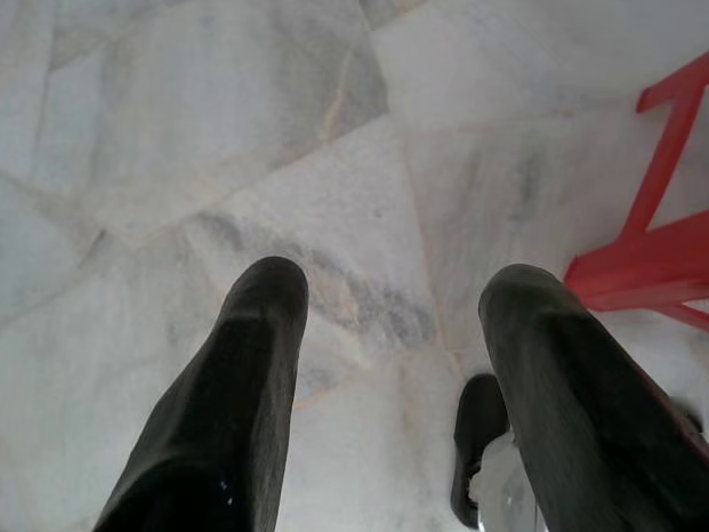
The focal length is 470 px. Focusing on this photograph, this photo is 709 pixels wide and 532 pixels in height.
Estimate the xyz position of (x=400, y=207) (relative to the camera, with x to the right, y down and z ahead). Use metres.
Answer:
(0.067, -0.085, 0.672)

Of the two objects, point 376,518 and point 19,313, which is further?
point 19,313

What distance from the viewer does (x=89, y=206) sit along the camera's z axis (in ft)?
2.376

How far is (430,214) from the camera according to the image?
0.667 m

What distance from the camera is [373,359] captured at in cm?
65.2

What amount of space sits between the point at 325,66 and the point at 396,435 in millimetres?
558

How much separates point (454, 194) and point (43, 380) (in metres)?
0.682

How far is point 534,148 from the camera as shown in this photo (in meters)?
0.664

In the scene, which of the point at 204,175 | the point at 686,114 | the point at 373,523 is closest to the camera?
the point at 686,114

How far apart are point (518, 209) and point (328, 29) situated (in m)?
0.404

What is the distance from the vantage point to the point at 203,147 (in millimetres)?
712

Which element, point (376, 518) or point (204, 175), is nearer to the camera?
point (376, 518)

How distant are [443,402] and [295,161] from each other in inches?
16.23

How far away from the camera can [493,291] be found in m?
0.098

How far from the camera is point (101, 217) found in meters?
0.719

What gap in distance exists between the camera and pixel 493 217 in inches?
25.93

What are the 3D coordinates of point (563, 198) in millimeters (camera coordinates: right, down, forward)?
(300, -97, 653)

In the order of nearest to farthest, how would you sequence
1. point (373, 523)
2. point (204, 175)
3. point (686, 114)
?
point (686, 114), point (373, 523), point (204, 175)

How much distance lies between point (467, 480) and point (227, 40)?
2.432 ft

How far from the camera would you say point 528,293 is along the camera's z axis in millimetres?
85

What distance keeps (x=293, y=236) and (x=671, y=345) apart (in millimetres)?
553

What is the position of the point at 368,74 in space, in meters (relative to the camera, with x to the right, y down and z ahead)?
(0.021, -0.292, 0.700)

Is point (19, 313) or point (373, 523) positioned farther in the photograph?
point (19, 313)
